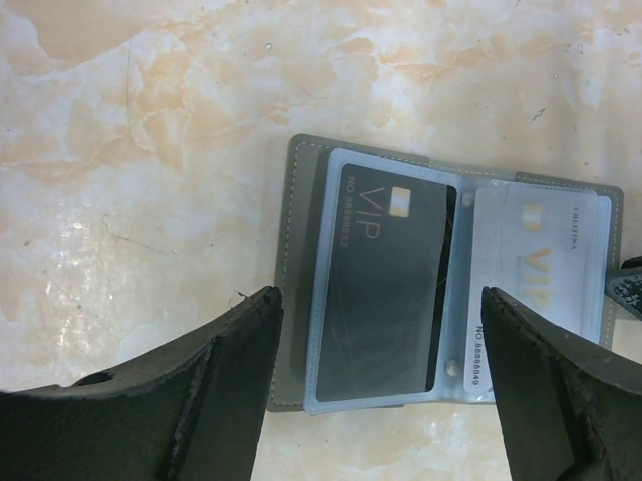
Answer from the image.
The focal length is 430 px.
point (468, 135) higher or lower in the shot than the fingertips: higher
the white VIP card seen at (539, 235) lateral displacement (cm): 7 to the right
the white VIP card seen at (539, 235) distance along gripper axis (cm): 4
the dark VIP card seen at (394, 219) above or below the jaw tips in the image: above
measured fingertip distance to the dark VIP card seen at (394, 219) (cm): 3
